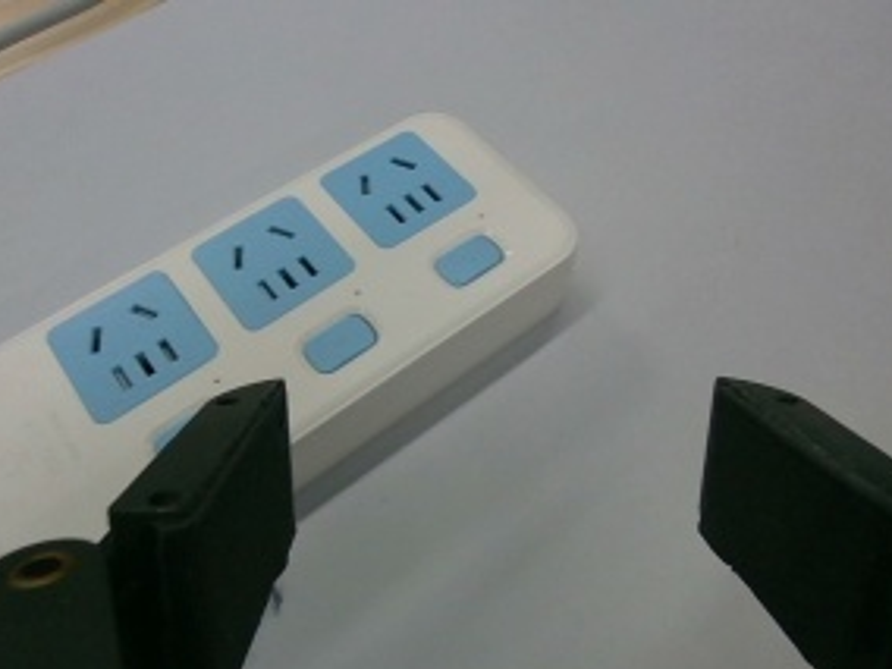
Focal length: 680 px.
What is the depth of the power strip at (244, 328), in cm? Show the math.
True size ≈ 7.5 cm
Edges: (193, 236), (324, 469)
Size in pixels = √((324 − 193)² + (469 − 236)²) = 267 px
Depth = focal length × true size ÷ size in pixels = 680 × 7.5 ÷ 267 = 19.1 cm
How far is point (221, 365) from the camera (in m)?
0.17
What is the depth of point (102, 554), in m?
0.07
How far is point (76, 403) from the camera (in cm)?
16.6
